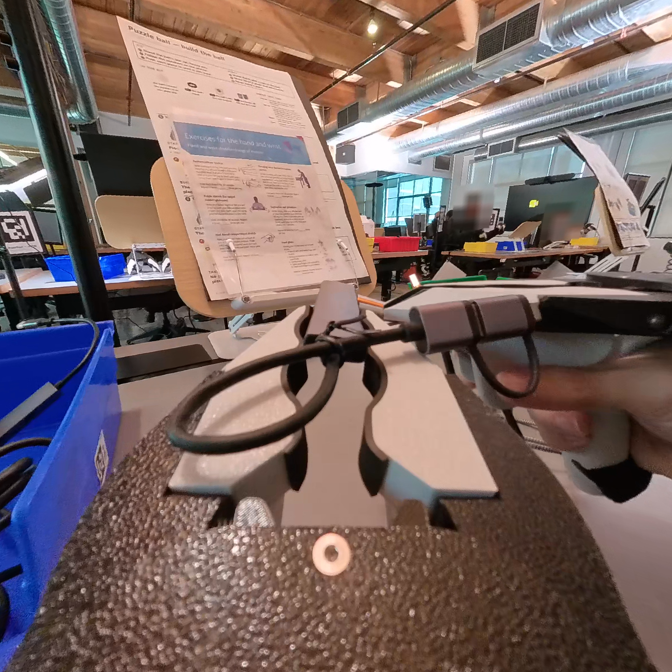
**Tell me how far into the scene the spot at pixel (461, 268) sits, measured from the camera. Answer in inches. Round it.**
143 in.

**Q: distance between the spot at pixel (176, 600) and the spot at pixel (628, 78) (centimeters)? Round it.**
665 cm.

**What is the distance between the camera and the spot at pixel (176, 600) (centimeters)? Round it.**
4 cm.

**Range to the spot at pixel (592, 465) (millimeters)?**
161 mm.

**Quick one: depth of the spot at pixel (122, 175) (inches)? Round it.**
51 in.

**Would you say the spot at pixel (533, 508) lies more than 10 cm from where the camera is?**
No.

